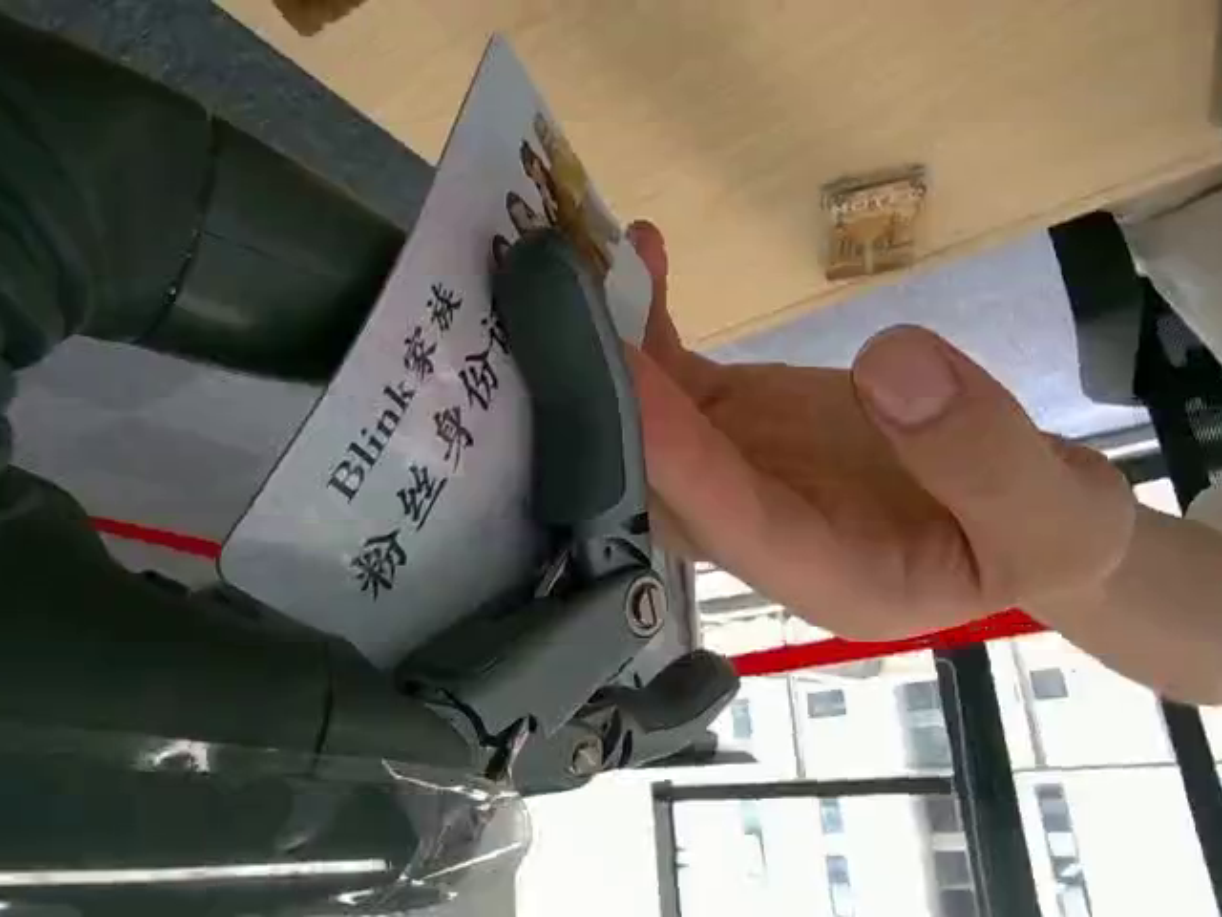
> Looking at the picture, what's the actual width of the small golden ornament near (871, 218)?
approx. 5 cm
